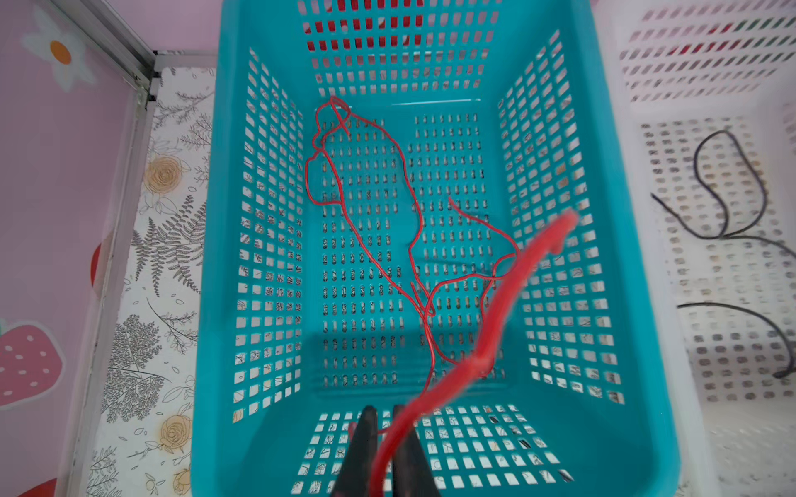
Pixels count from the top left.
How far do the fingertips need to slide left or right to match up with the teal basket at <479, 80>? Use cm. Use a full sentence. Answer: The lateral move that lines the hand up with the teal basket at <479, 80> is 9.7 centimetres to the right.
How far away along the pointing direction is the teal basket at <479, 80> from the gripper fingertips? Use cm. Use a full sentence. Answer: The fingertips would draw even with the teal basket at <479, 80> after a forward move of 26.3 centimetres.
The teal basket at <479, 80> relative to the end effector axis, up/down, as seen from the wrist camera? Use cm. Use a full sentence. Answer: In the gripper frame, the teal basket at <479, 80>'s up/down displacement from the approach line is 11.4 centimetres up.
